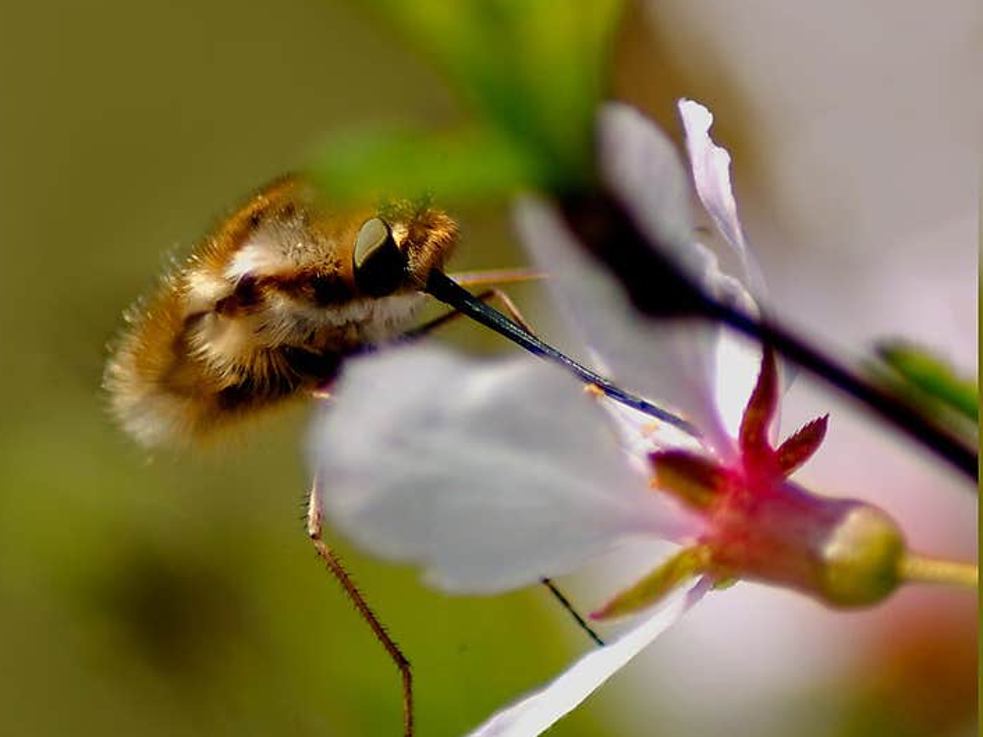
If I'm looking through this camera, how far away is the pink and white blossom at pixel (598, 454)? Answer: Around 0.068 metres.
